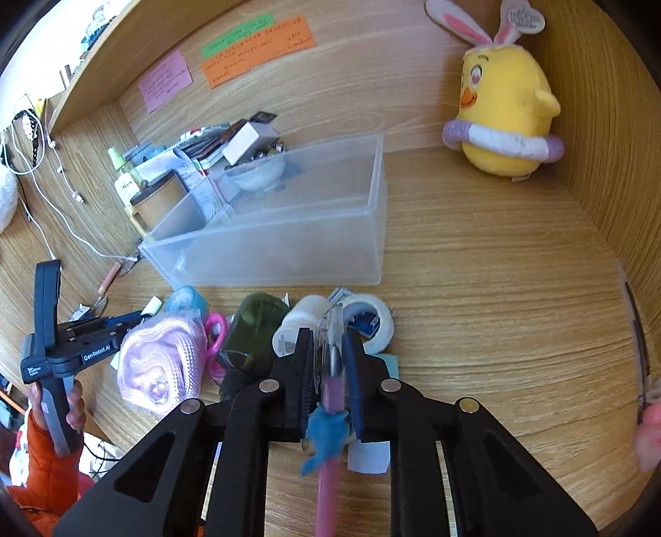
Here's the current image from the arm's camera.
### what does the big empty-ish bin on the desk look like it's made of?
it looks like clear plastic.

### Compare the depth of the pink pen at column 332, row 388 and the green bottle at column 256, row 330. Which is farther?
green bottle

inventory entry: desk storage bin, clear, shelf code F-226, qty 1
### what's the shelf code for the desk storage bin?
it's F-226

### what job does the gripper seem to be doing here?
it seems to be picking up a pink pen with a blue decoration, maybe to tidy the desk.

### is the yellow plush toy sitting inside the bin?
no, it's on the desk off to the right of the bin.

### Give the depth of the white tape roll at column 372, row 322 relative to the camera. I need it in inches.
6.2

